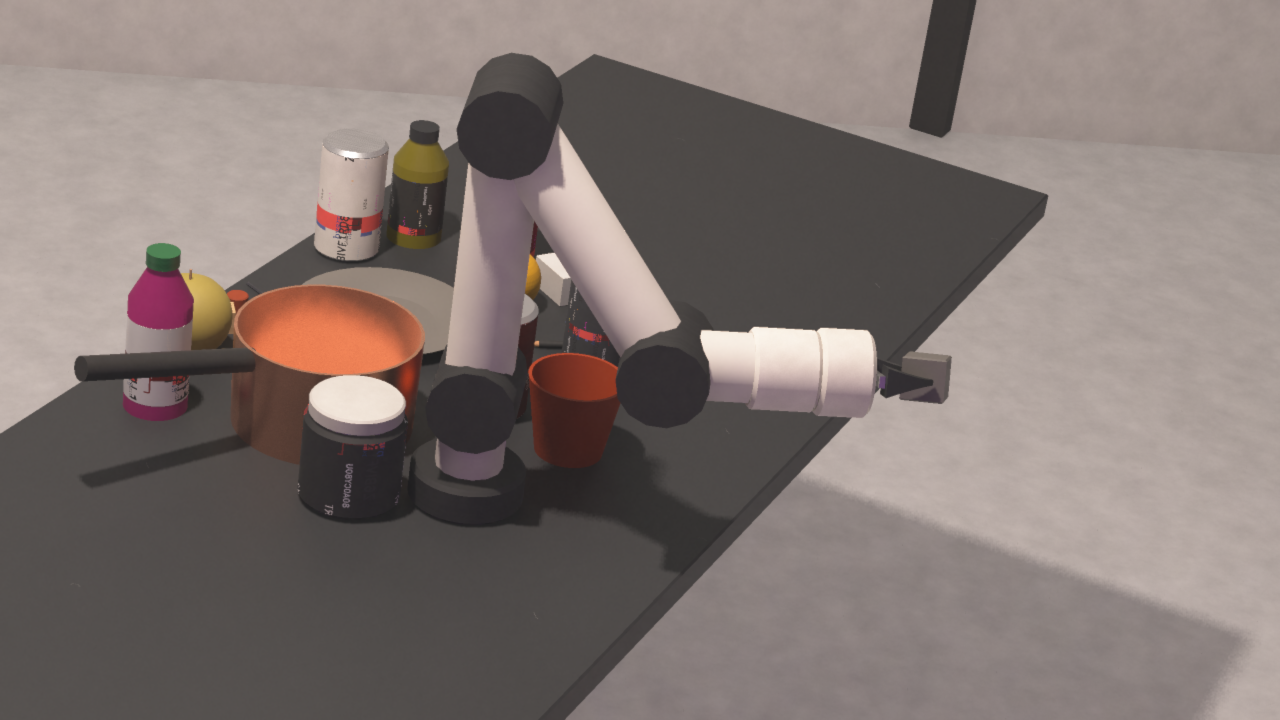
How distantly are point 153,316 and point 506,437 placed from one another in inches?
13.30

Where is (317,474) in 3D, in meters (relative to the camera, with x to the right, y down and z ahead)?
(-0.274, 0.097, 2.387)

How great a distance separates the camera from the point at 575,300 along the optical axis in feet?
8.667

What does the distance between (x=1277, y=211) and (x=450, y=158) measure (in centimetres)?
281.1

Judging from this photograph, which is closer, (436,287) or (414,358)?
(414,358)

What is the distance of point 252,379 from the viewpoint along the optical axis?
2.460 metres

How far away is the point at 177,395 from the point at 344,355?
174 mm

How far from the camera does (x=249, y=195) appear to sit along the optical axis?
4955mm

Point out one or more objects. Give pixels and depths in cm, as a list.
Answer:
- can (351, 195): 279.0 cm
- bottle (418, 189): 284.4 cm

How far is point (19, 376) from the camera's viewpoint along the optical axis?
4298mm

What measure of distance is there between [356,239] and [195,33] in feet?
8.610

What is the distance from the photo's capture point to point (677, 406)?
2.310 m

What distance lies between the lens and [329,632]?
2254 mm

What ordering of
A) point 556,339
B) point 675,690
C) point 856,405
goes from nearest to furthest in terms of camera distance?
point 856,405, point 556,339, point 675,690

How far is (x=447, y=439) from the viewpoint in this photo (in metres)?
2.390

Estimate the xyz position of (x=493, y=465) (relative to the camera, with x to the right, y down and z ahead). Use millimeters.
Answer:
(-127, 91, 2425)

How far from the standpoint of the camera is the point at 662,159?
10.346 feet

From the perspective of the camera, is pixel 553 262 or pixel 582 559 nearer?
pixel 582 559
